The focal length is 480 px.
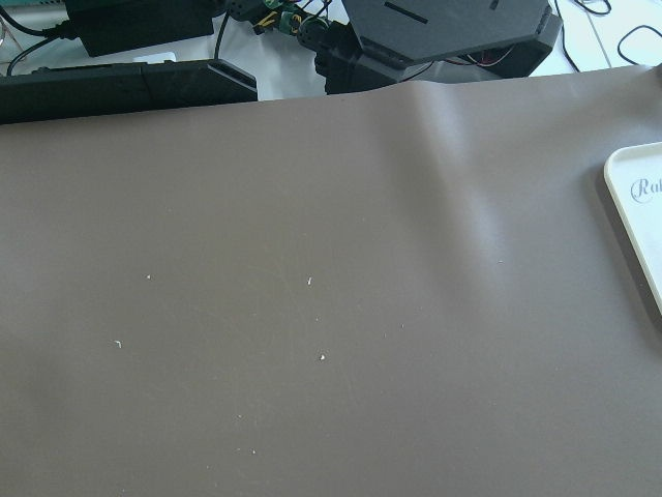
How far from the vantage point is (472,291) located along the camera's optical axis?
1.528 feet

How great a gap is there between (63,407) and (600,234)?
532mm

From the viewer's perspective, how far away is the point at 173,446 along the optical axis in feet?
1.30

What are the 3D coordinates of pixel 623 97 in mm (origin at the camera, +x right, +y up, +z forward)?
(339, 179, 558)

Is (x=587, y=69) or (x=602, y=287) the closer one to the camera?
(x=602, y=287)

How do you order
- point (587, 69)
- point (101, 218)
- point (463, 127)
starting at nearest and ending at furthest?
point (101, 218) < point (463, 127) < point (587, 69)

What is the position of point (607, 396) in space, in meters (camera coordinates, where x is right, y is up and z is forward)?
(0.257, -0.135, 0.446)

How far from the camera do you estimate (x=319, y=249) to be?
46.4cm

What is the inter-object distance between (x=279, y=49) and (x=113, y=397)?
18.94 inches

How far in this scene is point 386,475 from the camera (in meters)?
0.41

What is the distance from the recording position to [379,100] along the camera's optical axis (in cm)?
52.2

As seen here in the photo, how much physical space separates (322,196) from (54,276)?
10.10 inches

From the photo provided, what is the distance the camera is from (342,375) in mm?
429

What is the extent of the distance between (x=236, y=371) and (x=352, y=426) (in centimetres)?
11.1

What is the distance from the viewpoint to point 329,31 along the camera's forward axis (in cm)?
56.9

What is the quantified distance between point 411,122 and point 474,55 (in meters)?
0.20

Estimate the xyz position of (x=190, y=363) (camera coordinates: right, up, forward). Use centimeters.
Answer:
(-12.2, -9.8, 41.9)

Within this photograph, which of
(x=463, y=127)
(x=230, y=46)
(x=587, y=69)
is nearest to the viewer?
(x=463, y=127)

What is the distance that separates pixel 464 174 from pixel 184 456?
1.236 ft

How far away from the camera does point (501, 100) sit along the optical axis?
0.54 meters

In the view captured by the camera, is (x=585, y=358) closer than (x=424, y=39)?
Yes

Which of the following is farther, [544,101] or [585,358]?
[544,101]

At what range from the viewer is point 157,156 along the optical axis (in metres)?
0.48
